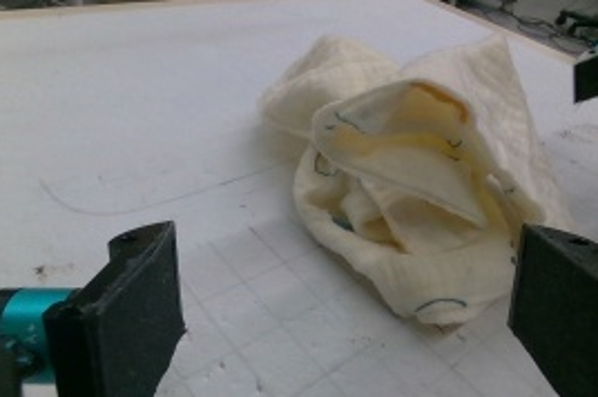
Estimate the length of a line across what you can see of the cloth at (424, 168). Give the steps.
True size ≈ 10.1 cm
Endpoints: (299, 215), (531, 129)
Size in pixels = √((531 - 299)² + (215 - 129)²) = 247 px
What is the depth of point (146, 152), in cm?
24.0
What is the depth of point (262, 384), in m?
0.154
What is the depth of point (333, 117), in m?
0.177
